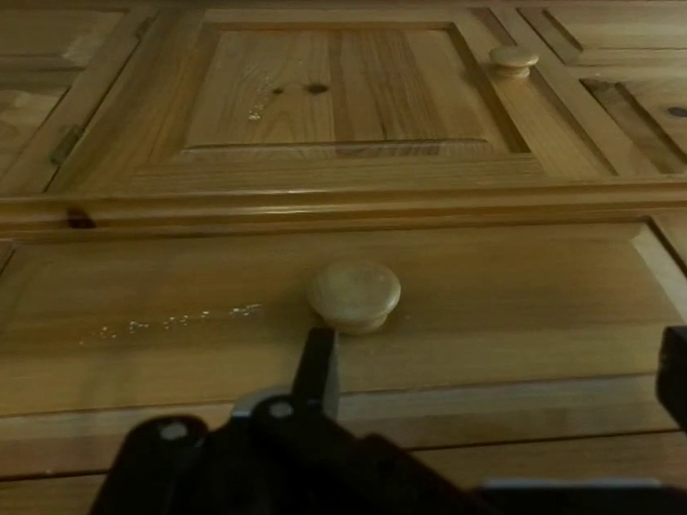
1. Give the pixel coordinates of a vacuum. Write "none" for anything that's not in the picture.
none
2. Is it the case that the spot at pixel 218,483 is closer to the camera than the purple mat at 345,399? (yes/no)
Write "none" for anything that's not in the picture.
none
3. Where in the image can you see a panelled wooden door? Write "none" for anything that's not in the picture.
386,92
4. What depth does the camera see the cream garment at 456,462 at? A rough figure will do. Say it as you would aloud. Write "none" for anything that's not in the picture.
none
